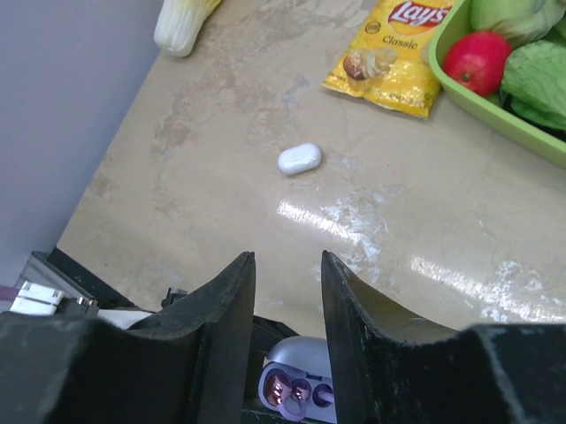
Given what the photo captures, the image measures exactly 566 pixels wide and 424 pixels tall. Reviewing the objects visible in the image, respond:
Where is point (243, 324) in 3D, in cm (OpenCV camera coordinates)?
(-1.5, 3.4, 11.0)

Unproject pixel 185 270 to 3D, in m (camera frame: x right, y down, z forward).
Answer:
(-0.170, 0.086, 0.562)

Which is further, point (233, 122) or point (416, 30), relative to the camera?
point (233, 122)

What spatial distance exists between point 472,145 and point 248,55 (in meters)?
0.416

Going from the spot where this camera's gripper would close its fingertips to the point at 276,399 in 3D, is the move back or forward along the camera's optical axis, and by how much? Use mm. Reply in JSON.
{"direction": "forward", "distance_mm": 53}

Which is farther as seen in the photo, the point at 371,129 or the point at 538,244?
the point at 371,129

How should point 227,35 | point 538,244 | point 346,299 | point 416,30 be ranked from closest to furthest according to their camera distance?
point 346,299 → point 538,244 → point 416,30 → point 227,35

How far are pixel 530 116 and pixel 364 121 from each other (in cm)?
20.6

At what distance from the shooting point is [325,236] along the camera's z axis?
49.3cm

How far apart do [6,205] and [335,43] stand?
0.647m

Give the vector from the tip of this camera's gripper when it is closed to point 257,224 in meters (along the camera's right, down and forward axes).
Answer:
(-0.048, -0.006, 0.387)

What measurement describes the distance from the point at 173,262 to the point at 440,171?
1.413 ft

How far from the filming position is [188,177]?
0.609 meters

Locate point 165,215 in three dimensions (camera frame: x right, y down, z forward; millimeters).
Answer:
(-217, -4, 607)

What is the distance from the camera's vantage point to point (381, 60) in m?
0.503

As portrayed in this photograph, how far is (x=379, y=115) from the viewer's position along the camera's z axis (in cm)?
51.1

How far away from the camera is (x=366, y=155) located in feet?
1.648

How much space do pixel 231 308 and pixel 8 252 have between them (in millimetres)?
771

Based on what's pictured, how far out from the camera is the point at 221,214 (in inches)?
22.27

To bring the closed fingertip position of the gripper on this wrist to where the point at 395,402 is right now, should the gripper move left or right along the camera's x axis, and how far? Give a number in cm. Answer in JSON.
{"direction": "right", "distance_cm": 1.8}

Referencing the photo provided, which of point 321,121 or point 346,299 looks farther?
point 321,121

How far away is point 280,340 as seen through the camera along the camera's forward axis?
0.221m

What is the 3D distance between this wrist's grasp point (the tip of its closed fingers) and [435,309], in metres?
0.336

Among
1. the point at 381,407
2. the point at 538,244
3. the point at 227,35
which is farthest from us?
the point at 227,35

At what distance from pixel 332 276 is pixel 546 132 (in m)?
0.405

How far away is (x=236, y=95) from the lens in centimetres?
62.0

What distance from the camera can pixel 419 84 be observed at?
18.52 inches
